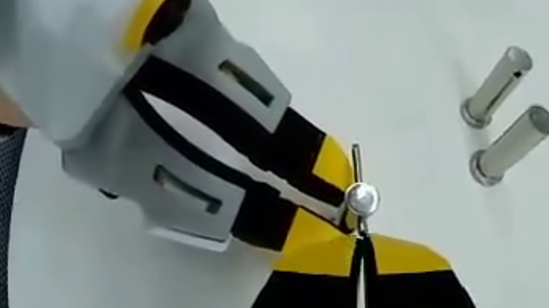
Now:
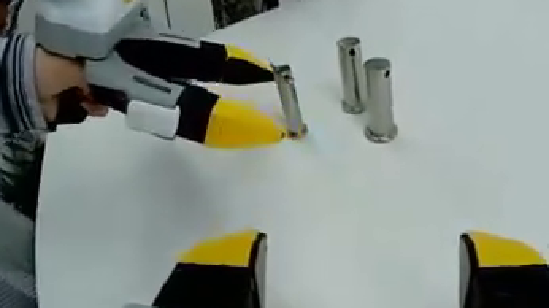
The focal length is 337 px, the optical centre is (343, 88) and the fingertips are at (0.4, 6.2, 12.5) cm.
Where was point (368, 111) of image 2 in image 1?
[491, 141]
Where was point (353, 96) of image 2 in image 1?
[483, 105]
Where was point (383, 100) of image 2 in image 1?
[517, 152]
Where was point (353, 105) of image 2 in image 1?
[474, 114]
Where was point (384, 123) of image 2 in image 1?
[497, 168]
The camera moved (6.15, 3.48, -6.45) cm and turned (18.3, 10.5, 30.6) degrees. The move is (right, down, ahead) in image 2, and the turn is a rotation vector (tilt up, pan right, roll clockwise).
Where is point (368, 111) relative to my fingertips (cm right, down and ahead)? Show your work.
Same point in image 1: (491, 141)
Lens distortion: too large to triangulate
Depth by eye ≈ 25.4 cm
Right of the camera = (x − centre x) × depth ÷ focal length = (368 − 343) × 25.4 ÷ 337 = 1.9 cm
Down from the camera = (y − centre y) × depth ÷ focal length = (111 − 88) × 25.4 ÷ 337 = 1.7 cm
Offset = (right, down, depth) − fingertips = (1.9, 1.7, 25.4) − (0.4, 6.2, 12.5) = (1.5, -4.5, 12.9) cm
Between the fingers? no
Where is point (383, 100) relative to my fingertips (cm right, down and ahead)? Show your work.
Same point in image 1: (517, 152)
Lens distortion: too large to triangulate
Depth by eye ≈ 24.4 cm
Right of the camera = (x − centre x) × depth ÷ focal length = (383 − 343) × 24.4 ÷ 337 = 2.9 cm
Down from the camera = (y − centre y) × depth ÷ focal length = (100 − 88) × 24.4 ÷ 337 = 0.9 cm
Offset = (right, down, depth) − fingertips = (2.9, 0.9, 24.4) − (0.4, 6.2, 12.5) = (2.5, -5.3, 11.9) cm
Between the fingers? no
